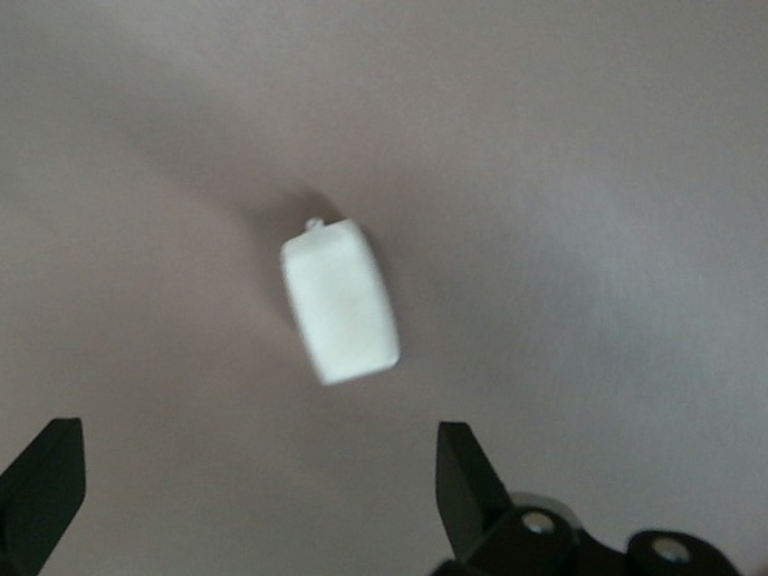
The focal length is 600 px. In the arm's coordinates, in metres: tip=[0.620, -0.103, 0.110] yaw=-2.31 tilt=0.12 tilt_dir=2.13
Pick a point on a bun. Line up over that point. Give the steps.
Bun: pixel (338, 302)
Where the gripper would land: (284, 307)
Offset right in the picture ≈ 0.025 m
Offset up in the picture ≈ 0.013 m
Picture right, in the arm's axes = (cos(yaw), sin(yaw)) = (cos(-2.31), sin(-2.31)) = (-0.674, -0.739)
Picture up, in the arm's axes = (-sin(yaw), cos(yaw)) = (0.739, -0.674)
Move = offset right * picture right + offset up * picture up = 0.025 * (-0.674, -0.739) + 0.013 * (0.739, -0.674) = (-0.007, -0.027) m
Target = tip + move = (0.620, -0.103) + (-0.007, -0.027) = (0.613, -0.130) m
Length of the move = sqrt((-0.007)^2 + (-0.027)^2) = 0.028 m
Already lined up (within 0.02 m)? 0.028 >= 0.02, so no
